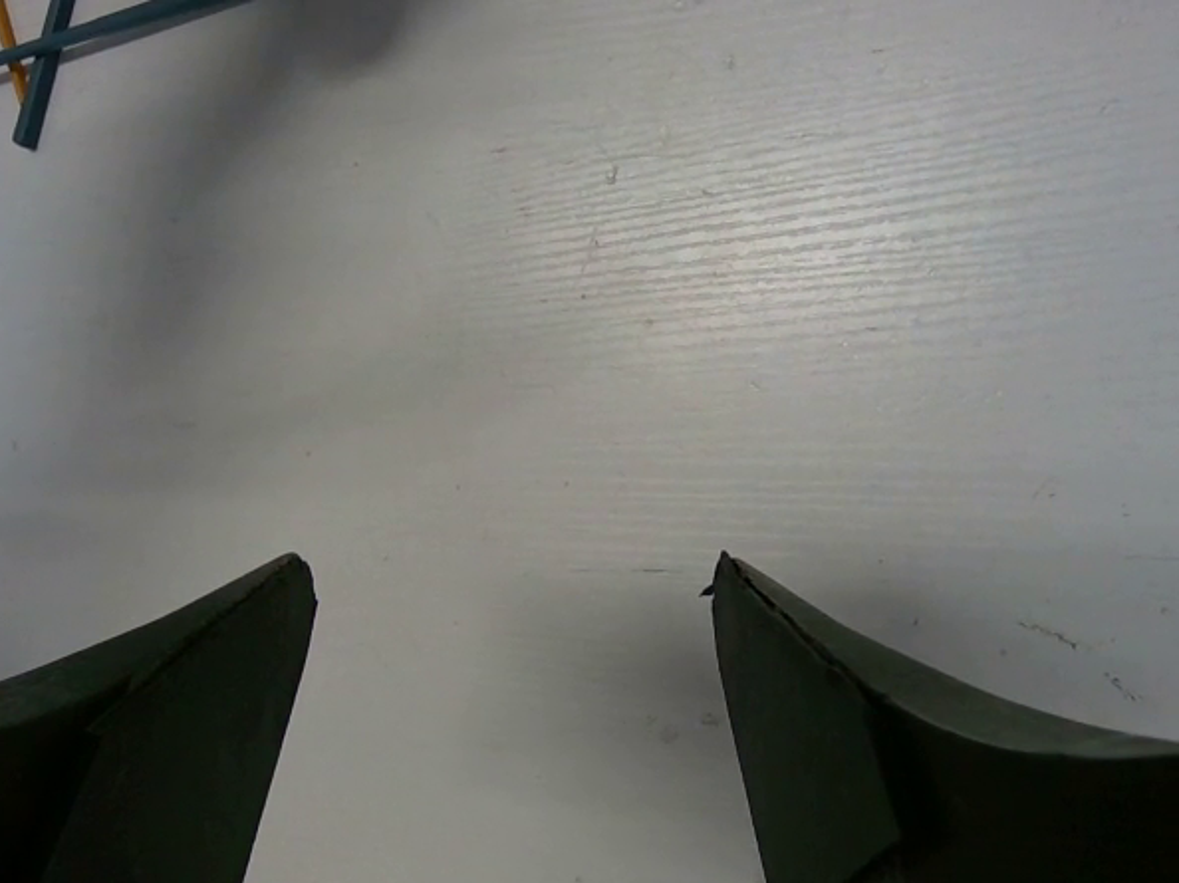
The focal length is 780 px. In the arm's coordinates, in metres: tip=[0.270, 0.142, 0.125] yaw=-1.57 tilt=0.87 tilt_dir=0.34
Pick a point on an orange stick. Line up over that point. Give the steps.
Orange stick: at (20, 88)
Where the gripper would land: (651, 512)
Offset right in the image ≈ -0.273 m
Offset up in the image ≈ 0.168 m
Image right, in the arm's axes = (cos(yaw), sin(yaw)) = (cos(-1.57), sin(-1.57)) = (0.001, -1.000)
Image up, in the arm's axes = (-sin(yaw), cos(yaw)) = (1.000, 0.001)
Move = offset right × image right + offset up × image up = -0.273 × (0.001, -1.000) + 0.168 × (1.000, 0.001) = (0.168, 0.273) m
Target = tip + move = (0.270, 0.142) + (0.168, 0.273) = (0.438, 0.415) m
Length of the move = √(0.168² + 0.273²) = 0.321 m
Lined up before moving (within 0.02 m)? 0.321 ≥ 0.02, so no
